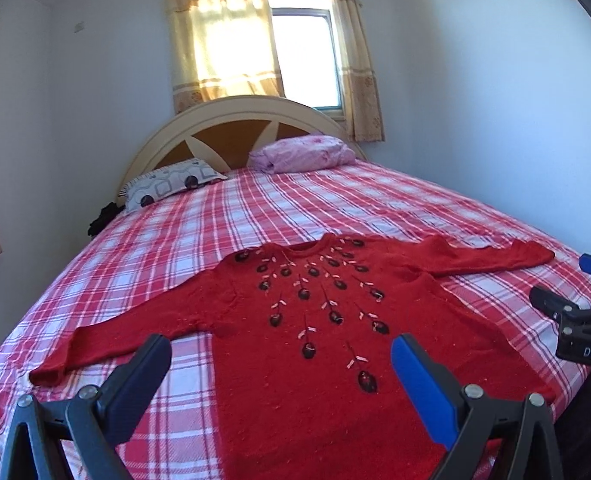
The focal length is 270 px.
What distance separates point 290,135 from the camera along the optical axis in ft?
5.997

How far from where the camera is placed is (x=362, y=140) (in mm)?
1899

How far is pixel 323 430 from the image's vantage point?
8.09 inches

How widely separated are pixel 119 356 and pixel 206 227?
522 mm

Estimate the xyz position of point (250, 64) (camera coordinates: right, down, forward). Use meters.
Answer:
(-0.301, -1.301, 1.600)

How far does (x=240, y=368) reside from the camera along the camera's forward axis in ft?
0.961

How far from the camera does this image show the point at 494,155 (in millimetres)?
1329

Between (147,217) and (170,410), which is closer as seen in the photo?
(170,410)

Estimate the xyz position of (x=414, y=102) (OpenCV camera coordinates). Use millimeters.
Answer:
(1074, -1245, 1945)

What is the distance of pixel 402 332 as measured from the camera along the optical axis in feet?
1.017

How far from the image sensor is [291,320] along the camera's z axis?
369 mm

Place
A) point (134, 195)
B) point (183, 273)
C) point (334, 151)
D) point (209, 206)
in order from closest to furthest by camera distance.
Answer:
point (183, 273), point (209, 206), point (134, 195), point (334, 151)

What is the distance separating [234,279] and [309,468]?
36.1 cm

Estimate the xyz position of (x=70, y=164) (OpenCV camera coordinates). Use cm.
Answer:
(-176.2, -65.4, 145.7)

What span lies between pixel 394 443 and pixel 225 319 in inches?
11.63

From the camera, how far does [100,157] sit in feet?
5.046

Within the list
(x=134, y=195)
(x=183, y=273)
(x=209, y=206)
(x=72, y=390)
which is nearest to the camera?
(x=72, y=390)

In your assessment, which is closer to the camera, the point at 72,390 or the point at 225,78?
the point at 72,390

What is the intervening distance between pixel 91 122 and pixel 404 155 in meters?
2.626

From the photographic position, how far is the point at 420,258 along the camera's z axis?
0.483m

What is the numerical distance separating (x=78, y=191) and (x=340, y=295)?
219.0 cm

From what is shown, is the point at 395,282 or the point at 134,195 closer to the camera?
the point at 395,282

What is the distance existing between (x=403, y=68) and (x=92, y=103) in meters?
2.575
